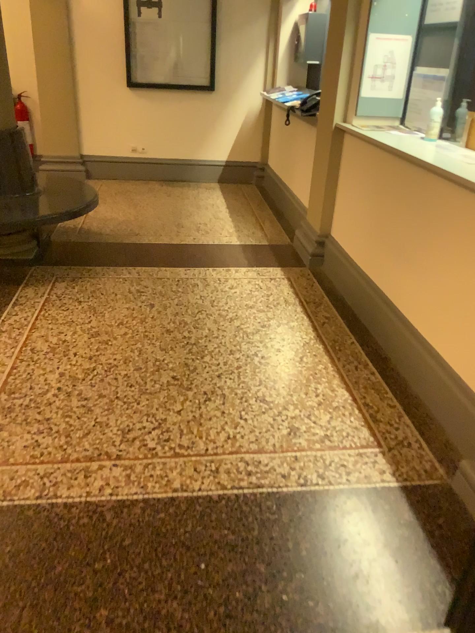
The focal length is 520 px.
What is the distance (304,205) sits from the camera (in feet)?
15.5

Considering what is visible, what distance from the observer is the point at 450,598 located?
4.77 feet

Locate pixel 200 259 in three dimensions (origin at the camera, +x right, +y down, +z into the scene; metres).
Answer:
(-0.27, -0.37, 3.90)

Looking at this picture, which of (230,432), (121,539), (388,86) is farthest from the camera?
(388,86)

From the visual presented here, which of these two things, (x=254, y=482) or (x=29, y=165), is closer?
(x=254, y=482)

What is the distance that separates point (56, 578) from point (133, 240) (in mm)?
3021

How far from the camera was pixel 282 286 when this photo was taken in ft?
11.5

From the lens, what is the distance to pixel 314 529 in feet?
5.58

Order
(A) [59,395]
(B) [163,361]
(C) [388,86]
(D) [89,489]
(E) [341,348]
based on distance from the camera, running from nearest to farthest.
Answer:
(D) [89,489], (A) [59,395], (B) [163,361], (E) [341,348], (C) [388,86]

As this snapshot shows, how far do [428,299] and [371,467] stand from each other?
0.89m

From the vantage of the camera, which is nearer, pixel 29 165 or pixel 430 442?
pixel 430 442

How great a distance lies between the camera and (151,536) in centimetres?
164

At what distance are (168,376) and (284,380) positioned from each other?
0.55 meters

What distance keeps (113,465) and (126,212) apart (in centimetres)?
331

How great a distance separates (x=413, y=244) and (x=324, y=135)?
1405 millimetres

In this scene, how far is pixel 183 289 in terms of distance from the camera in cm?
340

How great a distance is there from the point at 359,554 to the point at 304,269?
245 centimetres

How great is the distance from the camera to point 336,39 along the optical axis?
342cm

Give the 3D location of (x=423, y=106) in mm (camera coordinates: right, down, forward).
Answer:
(1133, -1235, 3174)

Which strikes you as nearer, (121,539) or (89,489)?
(121,539)

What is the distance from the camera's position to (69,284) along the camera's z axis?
133 inches

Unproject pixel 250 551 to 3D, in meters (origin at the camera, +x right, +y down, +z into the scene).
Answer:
(0.04, 0.75, 1.61)

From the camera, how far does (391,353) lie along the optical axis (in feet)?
8.68
